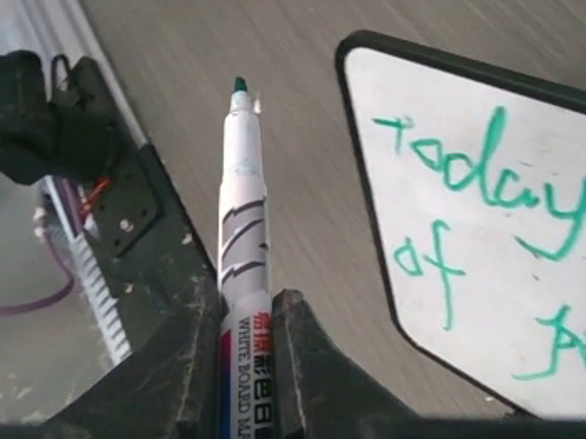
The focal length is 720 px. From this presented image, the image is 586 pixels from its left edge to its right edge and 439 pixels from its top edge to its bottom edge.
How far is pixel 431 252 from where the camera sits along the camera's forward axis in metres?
0.341

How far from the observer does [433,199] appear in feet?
1.027

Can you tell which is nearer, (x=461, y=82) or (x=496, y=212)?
(x=461, y=82)

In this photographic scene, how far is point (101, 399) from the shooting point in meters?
0.086

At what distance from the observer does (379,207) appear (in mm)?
349

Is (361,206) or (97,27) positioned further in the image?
(97,27)

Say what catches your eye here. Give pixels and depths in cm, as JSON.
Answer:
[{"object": "marker", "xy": [241, 196], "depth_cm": 14.4}]

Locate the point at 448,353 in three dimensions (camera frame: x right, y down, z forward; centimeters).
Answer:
(8.4, 7.2, 39.4)

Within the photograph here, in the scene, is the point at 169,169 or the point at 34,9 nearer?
the point at 169,169

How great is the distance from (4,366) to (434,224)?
528 millimetres

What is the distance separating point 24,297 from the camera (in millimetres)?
693

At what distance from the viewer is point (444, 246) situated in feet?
1.080

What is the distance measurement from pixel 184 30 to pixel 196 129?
9.1 centimetres

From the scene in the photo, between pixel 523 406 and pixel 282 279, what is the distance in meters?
0.195

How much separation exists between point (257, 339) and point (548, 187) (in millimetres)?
170

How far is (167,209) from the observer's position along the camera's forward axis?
59.0 cm

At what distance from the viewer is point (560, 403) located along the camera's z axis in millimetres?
343

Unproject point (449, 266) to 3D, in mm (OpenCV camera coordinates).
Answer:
(72, 22, 337)
